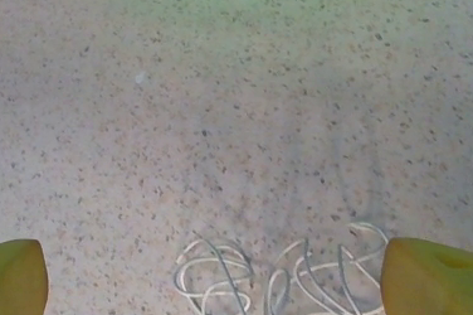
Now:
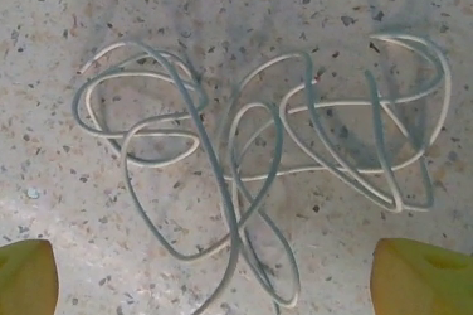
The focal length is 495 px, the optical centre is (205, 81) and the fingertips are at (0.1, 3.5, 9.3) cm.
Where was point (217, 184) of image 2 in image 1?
out of view
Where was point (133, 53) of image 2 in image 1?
[208, 247]
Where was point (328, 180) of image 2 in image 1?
out of view
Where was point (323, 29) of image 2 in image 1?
[321, 224]
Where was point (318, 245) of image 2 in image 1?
out of view
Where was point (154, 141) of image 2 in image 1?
[223, 304]
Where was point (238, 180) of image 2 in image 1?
out of view
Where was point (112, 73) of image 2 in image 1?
[195, 259]
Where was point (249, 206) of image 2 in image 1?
out of view
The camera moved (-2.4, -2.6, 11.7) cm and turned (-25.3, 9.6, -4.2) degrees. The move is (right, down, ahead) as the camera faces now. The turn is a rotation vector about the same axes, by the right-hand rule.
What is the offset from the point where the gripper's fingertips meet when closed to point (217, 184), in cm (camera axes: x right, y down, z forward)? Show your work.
Same point in image 1: out of view, so can't triangulate
Estimated depth ≈ 14.5 cm
Right of the camera = (x − centre x) × depth / focal length = (217 − 205) × 14.5 / 495 = 0.4 cm
Down from the camera = (y − centre y) × depth / focal length = (184 − 81) × 14.5 / 495 = 3.0 cm
From the fingertips = (right, down, depth) − fingertips = (0.4, 3.0, 14.5) − (0.1, 3.5, 9.3) = (0.3, -0.5, 5.2) cm
Would closing now pinch that exact spot? no
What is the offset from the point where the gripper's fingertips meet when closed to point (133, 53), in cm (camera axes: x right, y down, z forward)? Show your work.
Same point in image 1: (208, 247)
Lens distortion: small
With the camera's turn undone = (208, 247) rotated by (25.3, -9.6, 4.2) degrees = (121, 19)
Parallax in y = 19 − 53 = -34 px
Pixels from centre = 19 − 81 = -62 px
Depth = (focal length × move down − pixels from centre × move ahead) / parallax = (495 × (-2.6) − (-62) × 11.7) / (-34) = (-1287 − (-725.4)) / (-34) = -561.6 / (-34) = 16.5 cm
Right of the camera = (x − centre x) × depth / focal length = (133 − 205) × 16.5 / 495 = -2.4 cm
Down from the camera = (y − centre y) × depth / focal length = (53 − 81) × 16.5 / 495 = -0.9 cm
From the fingertips = (right, down, depth) − fingertips = (-2.4, -0.9, 16.5) − (0.1, 3.5, 9.3) = (-2.5, -4.4, 7.2) cm
Would closing now pinch that exact spot? no
